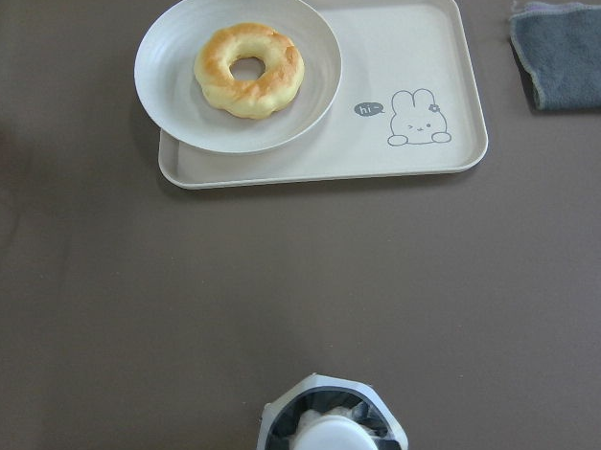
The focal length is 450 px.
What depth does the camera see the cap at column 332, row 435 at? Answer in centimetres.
About 19.7 centimetres.
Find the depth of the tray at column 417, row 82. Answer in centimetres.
About 44.8 centimetres.
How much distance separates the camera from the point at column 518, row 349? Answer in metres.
About 0.352 metres.
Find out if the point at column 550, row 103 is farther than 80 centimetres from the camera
No.
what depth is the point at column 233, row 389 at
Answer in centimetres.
About 35.3 centimetres.
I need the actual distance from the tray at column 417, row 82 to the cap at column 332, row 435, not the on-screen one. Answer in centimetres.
About 36.0 centimetres.
